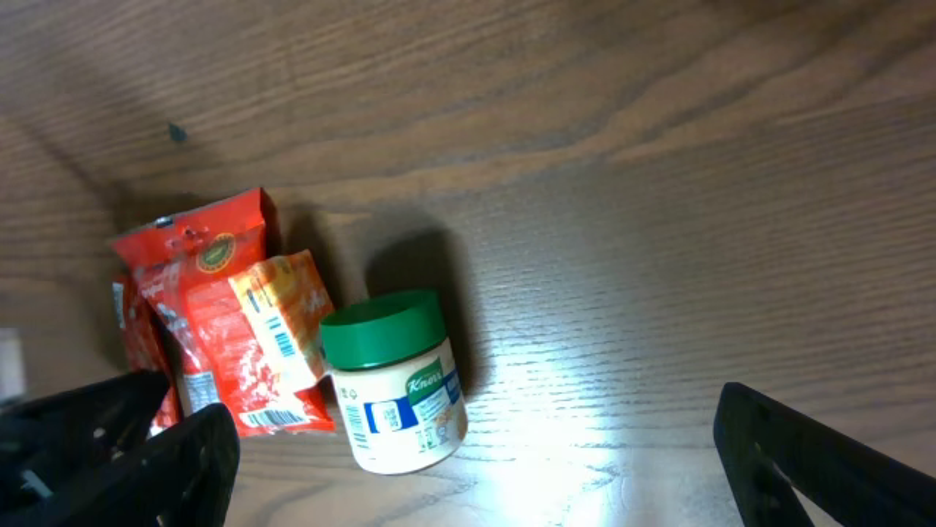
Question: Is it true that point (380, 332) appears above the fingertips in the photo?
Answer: Yes

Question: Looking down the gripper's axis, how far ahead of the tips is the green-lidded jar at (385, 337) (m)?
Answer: 0.124 m

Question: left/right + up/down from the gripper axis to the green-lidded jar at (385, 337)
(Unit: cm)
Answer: Left by 3.9 cm / down by 5.9 cm

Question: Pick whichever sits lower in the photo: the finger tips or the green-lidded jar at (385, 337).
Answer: The finger tips

